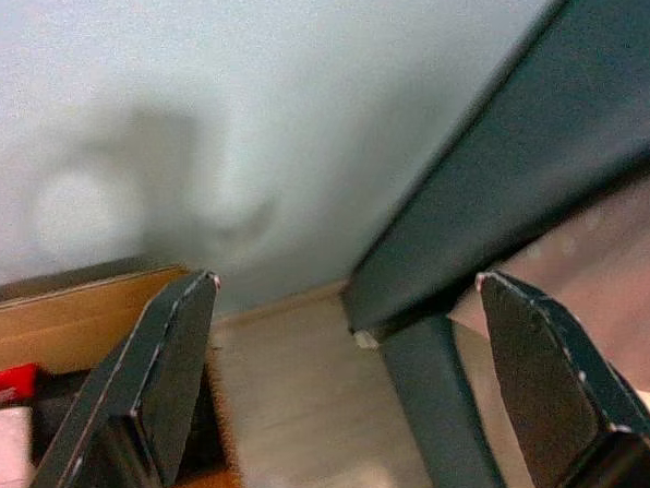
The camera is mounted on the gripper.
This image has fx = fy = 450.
> Need to know if pixel <636, 49> is further from the camera than pixel <467, 128>. True or false?
false
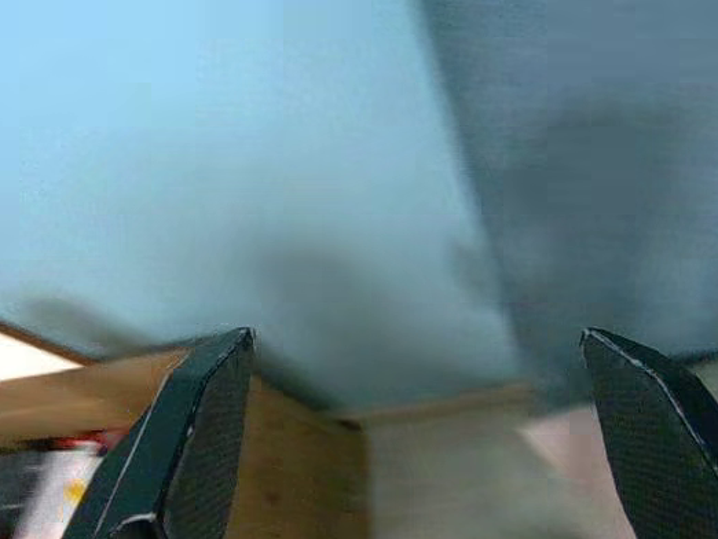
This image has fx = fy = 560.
> Need to know if pixel <179, 491> is further from the camera than pixel <348, 65>. True or false?
false
